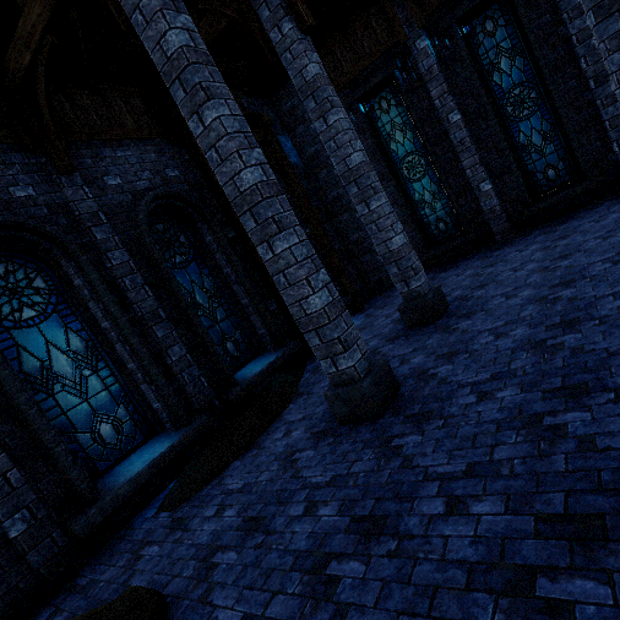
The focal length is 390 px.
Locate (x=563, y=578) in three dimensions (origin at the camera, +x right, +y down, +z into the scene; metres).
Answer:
(1.36, 1.44, 2.02)

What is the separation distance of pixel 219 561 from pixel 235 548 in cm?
18

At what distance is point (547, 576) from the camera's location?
2072 mm

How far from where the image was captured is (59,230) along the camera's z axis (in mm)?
6494

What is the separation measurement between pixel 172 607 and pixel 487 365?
13.4 feet

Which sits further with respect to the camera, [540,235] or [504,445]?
[540,235]

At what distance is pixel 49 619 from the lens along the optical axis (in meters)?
4.42

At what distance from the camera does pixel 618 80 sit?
4.91 metres

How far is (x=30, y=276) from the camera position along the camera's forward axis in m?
6.33

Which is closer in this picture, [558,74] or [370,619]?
[370,619]

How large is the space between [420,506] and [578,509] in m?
1.11

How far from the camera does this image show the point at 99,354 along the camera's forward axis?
22.0 ft

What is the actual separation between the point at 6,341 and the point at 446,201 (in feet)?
35.1

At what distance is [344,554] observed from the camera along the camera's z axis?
3.00 metres

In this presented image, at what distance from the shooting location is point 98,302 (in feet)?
21.3

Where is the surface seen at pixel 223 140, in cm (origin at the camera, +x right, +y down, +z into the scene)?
(-97, -192, 452)

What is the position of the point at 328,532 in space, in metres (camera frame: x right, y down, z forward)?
(0.17, 1.92, 3.34)

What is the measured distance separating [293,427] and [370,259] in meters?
7.98

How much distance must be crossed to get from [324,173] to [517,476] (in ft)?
36.9

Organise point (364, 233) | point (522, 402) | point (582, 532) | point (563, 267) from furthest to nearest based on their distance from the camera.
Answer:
point (364, 233) > point (563, 267) > point (522, 402) > point (582, 532)

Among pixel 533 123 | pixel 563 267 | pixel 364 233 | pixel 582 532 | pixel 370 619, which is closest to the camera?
pixel 582 532

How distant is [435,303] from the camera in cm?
713

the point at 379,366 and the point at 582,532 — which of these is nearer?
the point at 582,532
